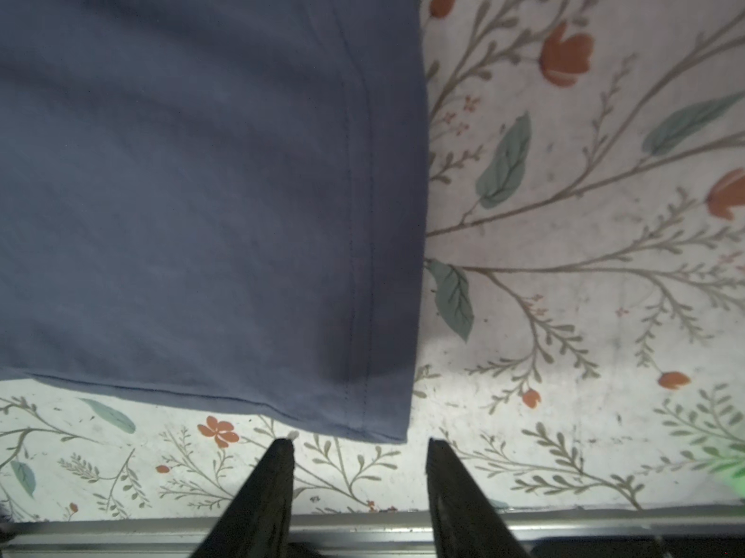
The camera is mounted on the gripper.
the grey-blue cloth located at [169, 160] distance along gripper axis: 37 millimeters
Tool tip up/down in camera frame to the grey-blue cloth: up
L/R of the grey-blue cloth w.r.t. gripper: left
